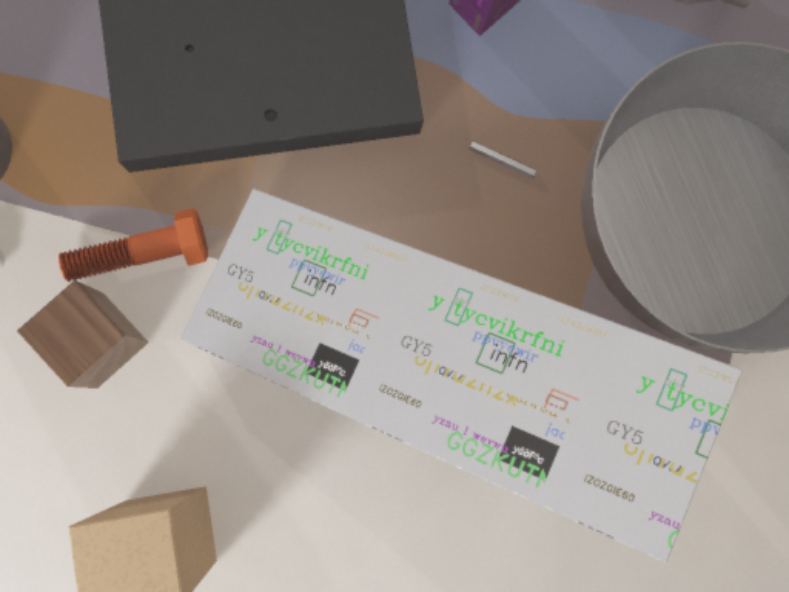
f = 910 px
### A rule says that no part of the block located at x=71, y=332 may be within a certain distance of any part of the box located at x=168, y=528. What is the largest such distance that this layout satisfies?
About 5.9 centimetres

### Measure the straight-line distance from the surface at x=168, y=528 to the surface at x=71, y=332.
About 10.9 centimetres

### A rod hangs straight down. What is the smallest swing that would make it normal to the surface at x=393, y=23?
About 0°

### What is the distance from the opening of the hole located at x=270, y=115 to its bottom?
About 0.5 centimetres

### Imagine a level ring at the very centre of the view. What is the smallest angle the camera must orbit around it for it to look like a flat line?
About 83°

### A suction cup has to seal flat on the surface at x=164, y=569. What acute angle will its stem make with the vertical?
About 0°

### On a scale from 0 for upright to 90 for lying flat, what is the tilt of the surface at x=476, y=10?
About 0°

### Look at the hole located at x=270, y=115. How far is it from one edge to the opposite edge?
About 0.7 centimetres

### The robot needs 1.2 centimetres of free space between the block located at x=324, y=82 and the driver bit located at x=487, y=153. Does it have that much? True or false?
True

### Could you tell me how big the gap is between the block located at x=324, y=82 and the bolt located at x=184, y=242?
About 2.7 centimetres

